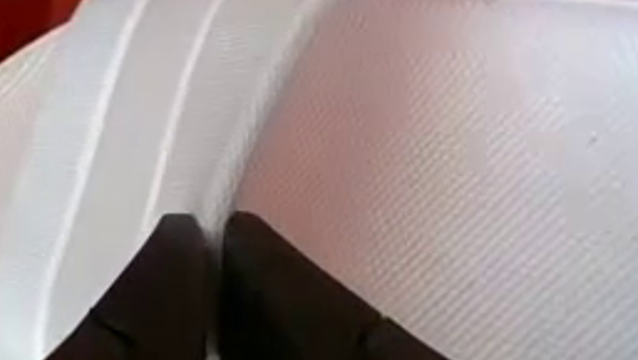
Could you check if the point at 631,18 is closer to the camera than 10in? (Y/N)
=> Y.
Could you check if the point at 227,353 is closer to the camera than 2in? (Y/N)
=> N.
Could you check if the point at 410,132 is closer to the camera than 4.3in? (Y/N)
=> N.
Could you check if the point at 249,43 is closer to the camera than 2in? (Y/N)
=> N.
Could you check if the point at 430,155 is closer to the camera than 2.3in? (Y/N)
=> N.
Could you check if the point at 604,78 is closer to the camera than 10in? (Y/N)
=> Y.
